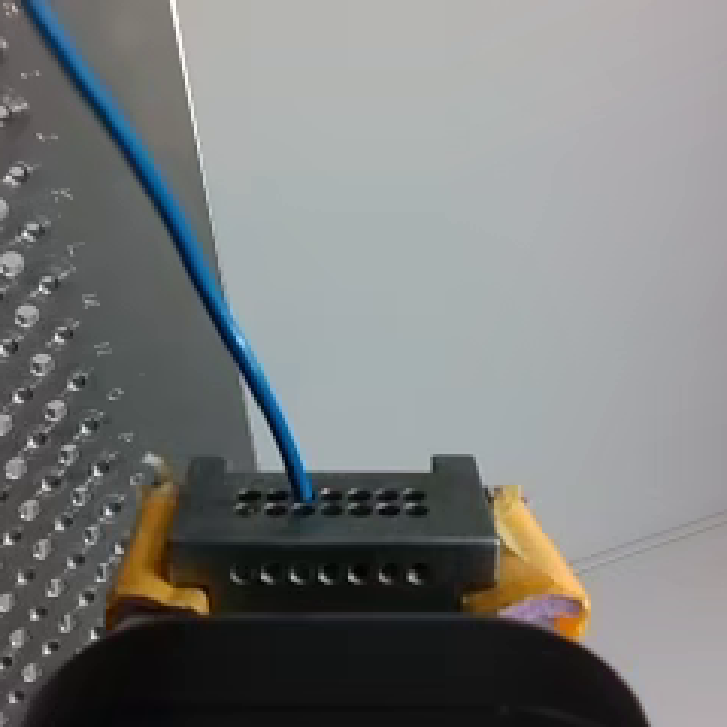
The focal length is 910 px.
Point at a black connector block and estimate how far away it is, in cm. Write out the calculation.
Position in the image: (331, 525)
Edges: (168, 533), (495, 533)
Size in the image = 495 - 168 = 327 px
True size ≈ 4.0 cm
Distance = focal length · true size / size in the image = 910 · 4.0 / 327 = 11.1 cm
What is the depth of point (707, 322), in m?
1.323
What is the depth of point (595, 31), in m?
1.062
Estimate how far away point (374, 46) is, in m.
0.964
